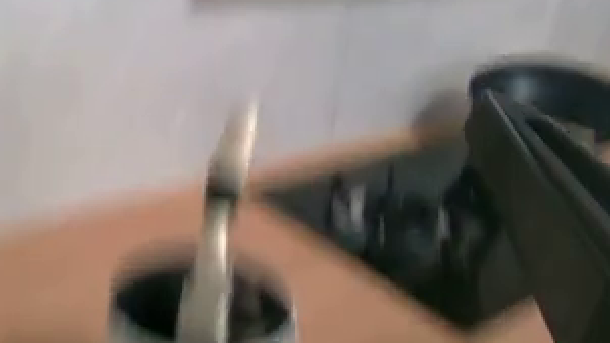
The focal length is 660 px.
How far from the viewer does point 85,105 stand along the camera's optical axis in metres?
0.924

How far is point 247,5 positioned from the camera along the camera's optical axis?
41.85 inches

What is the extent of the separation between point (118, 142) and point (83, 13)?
21.9 cm

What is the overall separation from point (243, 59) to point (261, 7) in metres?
0.092

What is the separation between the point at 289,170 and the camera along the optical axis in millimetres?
1202

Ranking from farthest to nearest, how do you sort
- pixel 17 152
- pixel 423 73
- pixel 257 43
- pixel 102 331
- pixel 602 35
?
pixel 602 35 → pixel 423 73 → pixel 257 43 → pixel 17 152 → pixel 102 331

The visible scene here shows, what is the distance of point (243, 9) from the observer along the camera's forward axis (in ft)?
3.479

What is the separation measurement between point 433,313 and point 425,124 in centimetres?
75.8

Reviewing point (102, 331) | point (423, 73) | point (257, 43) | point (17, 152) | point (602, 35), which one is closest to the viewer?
point (102, 331)

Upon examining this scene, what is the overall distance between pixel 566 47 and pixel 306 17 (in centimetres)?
91.8

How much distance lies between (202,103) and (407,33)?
1.648 ft

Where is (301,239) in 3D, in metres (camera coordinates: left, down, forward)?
(0.010, 0.099, 0.989)

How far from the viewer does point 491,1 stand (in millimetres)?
1507

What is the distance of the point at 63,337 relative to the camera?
2.277 ft

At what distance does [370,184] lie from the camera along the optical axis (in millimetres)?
1199

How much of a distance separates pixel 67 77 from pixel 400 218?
0.561 m

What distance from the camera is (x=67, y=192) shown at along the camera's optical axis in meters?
0.970

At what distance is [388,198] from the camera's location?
3.766ft

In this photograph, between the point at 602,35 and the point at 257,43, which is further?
the point at 602,35

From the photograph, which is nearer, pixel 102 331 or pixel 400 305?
pixel 102 331

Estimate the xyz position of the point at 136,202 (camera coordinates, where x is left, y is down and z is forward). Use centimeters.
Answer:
(26.4, 4.9, 100.4)

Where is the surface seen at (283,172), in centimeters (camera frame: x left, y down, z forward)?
(4.3, 0.1, 119.0)
